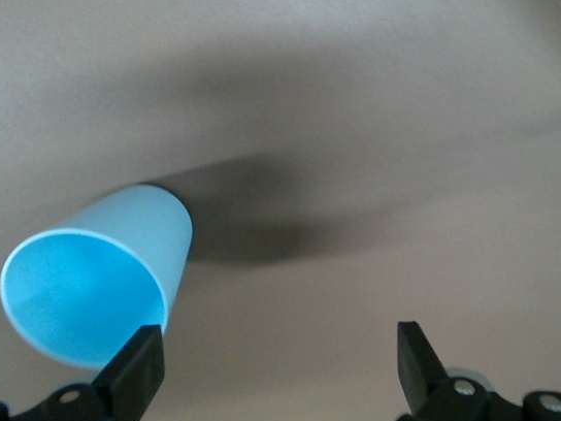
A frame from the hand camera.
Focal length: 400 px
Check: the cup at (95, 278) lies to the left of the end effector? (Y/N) Y
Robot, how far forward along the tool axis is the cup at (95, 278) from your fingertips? 0.078 m
